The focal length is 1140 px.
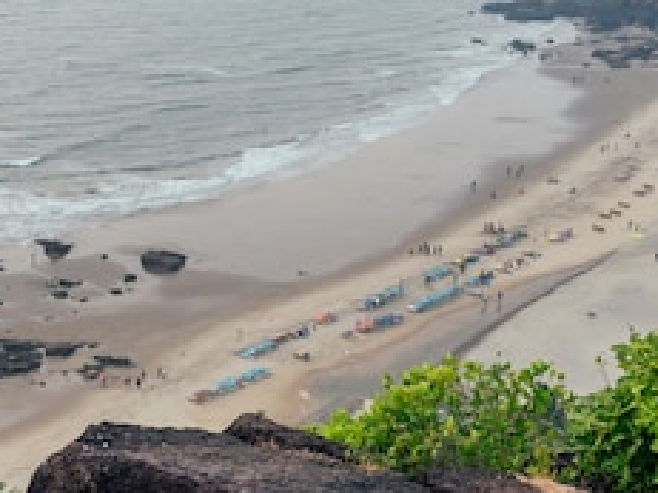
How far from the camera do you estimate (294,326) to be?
45487 mm

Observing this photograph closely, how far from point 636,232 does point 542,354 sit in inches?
577

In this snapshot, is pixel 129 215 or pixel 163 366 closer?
pixel 163 366

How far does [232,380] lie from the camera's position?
133ft

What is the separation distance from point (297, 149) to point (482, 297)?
2088 centimetres

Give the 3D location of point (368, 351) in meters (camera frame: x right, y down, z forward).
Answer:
(1.41, 3.93, 43.44)

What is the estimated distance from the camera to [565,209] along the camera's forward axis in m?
58.8

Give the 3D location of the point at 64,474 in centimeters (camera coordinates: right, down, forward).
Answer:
(-192, 166, 819)

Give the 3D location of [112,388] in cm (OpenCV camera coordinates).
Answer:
(-779, 513, 4066)

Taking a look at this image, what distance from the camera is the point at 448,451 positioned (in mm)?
10252

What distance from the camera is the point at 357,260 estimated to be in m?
52.3

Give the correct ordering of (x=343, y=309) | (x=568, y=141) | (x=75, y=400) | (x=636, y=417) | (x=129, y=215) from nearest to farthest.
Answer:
(x=636, y=417), (x=75, y=400), (x=343, y=309), (x=129, y=215), (x=568, y=141)

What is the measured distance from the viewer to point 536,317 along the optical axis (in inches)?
1820

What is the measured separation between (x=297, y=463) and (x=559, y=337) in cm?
3654

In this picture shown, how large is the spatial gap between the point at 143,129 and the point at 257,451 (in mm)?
59580

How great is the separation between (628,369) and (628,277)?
41335 millimetres

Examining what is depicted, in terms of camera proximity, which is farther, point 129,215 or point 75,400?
point 129,215

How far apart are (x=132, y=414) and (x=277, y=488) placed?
31.2 meters

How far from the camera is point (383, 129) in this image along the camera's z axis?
70618mm

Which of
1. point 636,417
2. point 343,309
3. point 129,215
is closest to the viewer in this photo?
point 636,417

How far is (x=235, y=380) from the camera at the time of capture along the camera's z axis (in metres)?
40.7

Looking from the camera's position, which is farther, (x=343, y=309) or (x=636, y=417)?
(x=343, y=309)

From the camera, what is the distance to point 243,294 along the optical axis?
4845 centimetres
